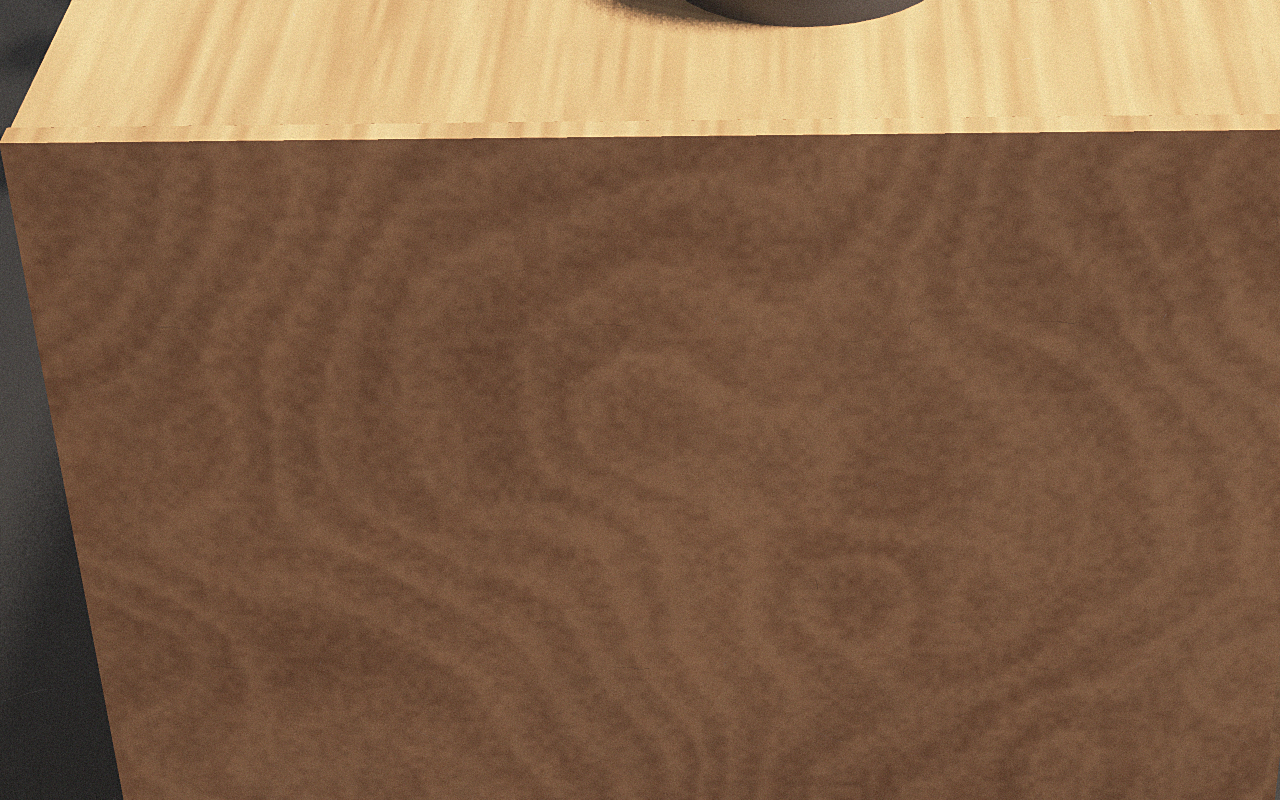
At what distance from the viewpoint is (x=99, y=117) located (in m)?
0.588

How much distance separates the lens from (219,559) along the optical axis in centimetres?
63.7

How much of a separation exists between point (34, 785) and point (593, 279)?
47.2cm

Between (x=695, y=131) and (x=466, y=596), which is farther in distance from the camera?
(x=466, y=596)

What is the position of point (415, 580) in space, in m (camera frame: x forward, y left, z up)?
(0.638, 0.051, -0.041)

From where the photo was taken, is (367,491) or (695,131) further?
(367,491)

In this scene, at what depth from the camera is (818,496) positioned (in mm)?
619

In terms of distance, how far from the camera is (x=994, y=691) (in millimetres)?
648

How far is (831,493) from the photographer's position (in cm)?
61.9

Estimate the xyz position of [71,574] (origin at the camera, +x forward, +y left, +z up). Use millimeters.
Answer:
(1086, 219, -67)

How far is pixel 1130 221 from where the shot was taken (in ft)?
1.892

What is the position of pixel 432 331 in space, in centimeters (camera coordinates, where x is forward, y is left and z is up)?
(60.0, 4.4, 1.5)

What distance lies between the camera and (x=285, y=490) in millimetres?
626

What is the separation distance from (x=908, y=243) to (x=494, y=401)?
0.097m

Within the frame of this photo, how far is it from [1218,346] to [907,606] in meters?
0.094

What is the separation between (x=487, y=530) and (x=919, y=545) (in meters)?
0.096

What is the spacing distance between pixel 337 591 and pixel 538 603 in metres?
0.046

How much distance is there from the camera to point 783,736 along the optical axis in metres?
0.659

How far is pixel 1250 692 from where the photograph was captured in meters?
0.645

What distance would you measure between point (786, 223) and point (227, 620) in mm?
166
